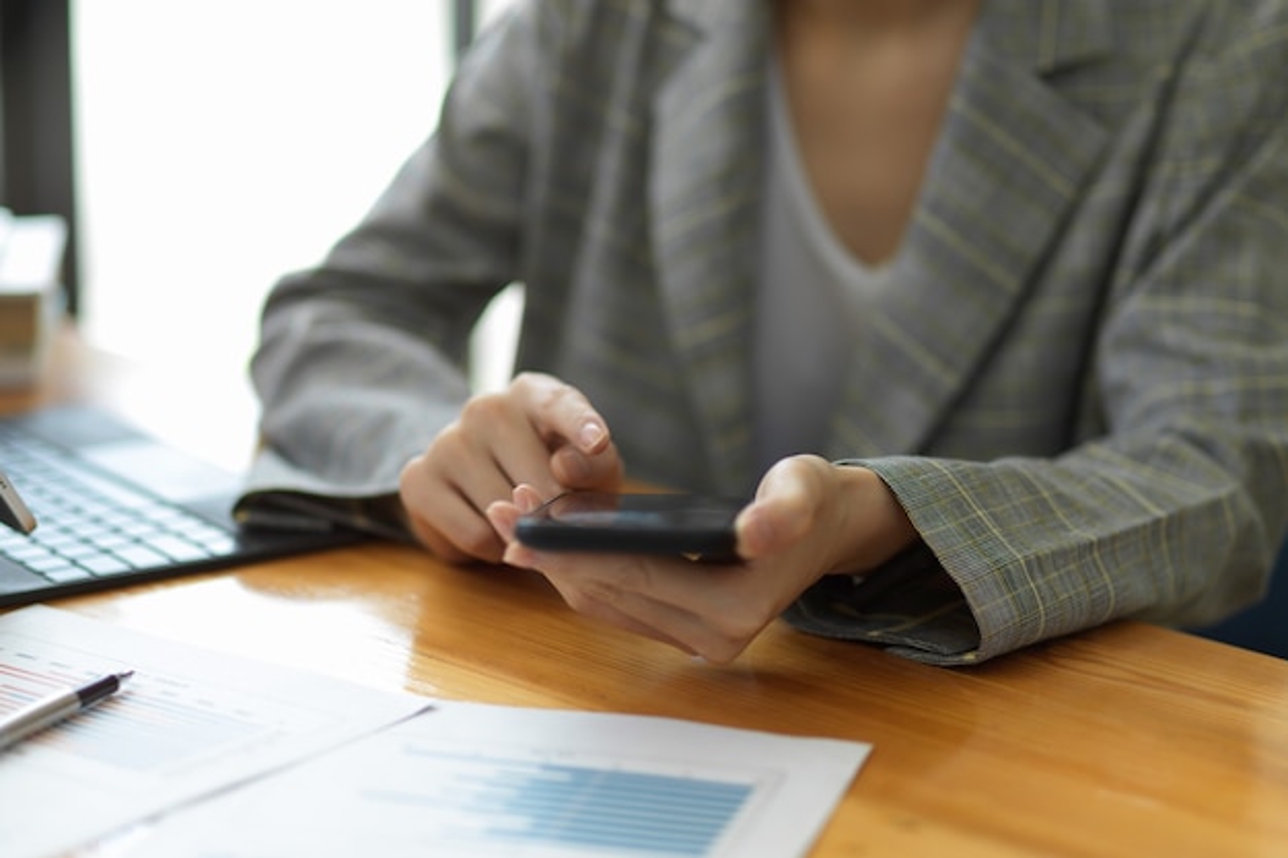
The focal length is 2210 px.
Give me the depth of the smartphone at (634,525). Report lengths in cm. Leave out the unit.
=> 85.3
